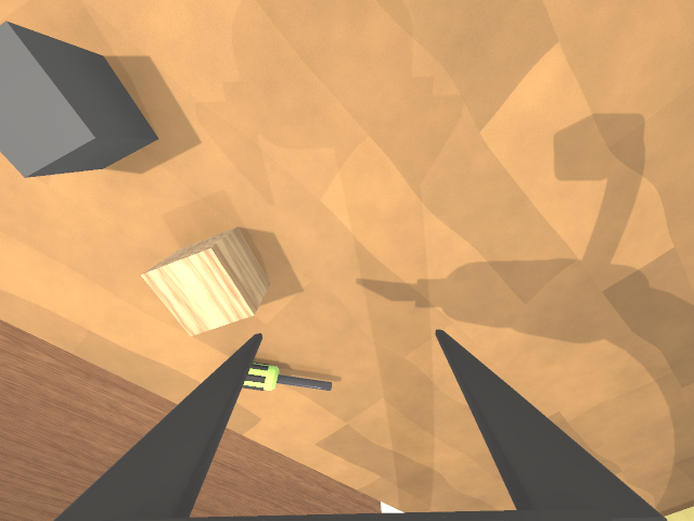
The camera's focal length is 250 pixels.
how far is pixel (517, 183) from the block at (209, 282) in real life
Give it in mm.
Approx. 222 millimeters.
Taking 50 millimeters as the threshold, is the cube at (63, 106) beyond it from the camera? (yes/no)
Yes.
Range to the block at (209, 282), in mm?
Approx. 163 millimeters.
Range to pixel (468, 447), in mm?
Approx. 316 millimeters.
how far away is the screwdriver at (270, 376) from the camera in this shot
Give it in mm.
Approx. 235 millimeters.
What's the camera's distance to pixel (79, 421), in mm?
Approx. 1363 millimeters.
